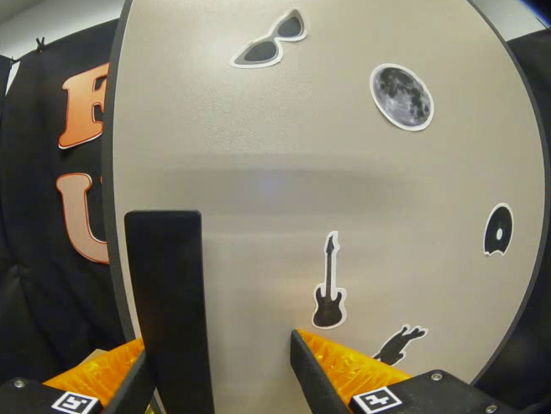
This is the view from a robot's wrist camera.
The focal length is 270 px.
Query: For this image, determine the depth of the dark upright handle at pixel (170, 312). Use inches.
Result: 3.8 inches
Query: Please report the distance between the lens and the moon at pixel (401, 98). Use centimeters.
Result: 13.2 centimeters
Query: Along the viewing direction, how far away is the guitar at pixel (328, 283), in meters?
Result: 0.138 meters
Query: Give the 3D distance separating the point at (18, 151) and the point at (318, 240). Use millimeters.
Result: 976 millimeters
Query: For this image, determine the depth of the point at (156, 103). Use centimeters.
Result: 12.1 centimeters
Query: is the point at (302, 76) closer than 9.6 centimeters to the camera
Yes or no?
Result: no
